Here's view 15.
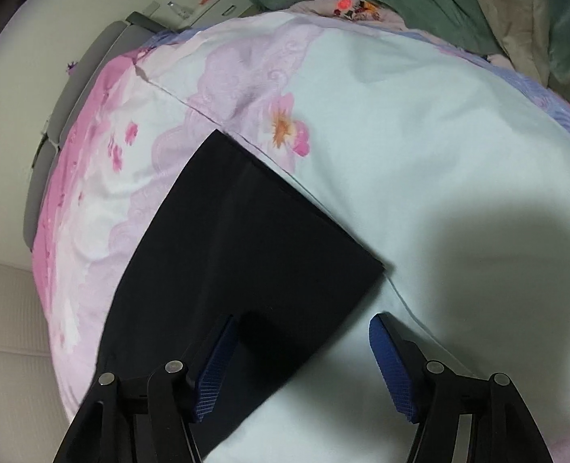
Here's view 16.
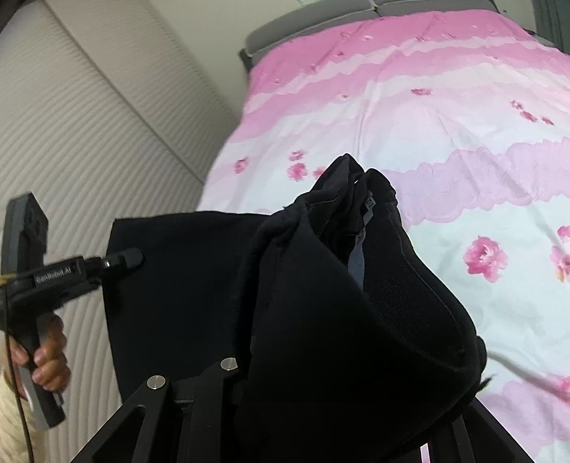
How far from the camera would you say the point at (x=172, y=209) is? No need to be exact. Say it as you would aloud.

One thousand two hundred twenty-one millimetres.

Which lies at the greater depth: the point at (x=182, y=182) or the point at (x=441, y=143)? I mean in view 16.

The point at (x=182, y=182).

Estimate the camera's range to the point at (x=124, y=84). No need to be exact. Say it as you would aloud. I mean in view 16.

Nine hundred eighty-six millimetres.

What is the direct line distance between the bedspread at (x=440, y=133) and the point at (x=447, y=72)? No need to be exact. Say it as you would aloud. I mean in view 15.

Forty-six millimetres.

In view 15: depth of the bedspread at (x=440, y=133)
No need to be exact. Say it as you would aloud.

Ninety-six millimetres.

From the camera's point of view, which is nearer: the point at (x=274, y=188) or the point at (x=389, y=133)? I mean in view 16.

The point at (x=389, y=133).

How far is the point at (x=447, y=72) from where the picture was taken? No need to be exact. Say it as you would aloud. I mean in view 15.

Ninety-six millimetres.

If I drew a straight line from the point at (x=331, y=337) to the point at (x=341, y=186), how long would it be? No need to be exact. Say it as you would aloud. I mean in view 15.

Seventy-two millimetres.

